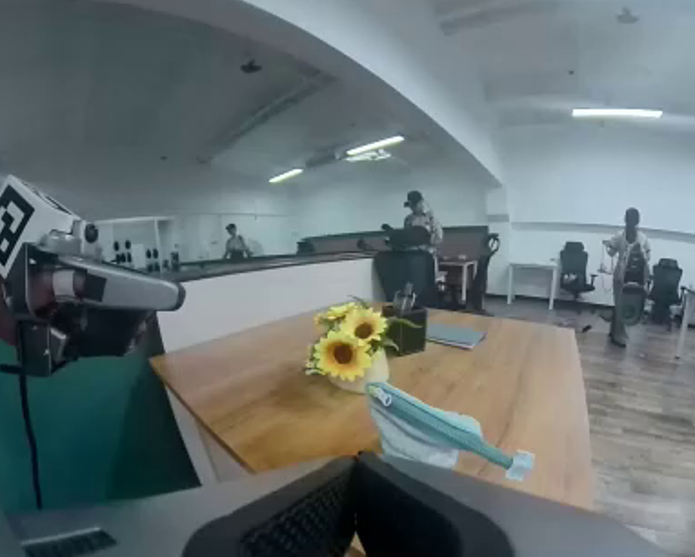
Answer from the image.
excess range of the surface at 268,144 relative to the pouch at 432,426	4410 mm.
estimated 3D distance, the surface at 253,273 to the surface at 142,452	728 mm.
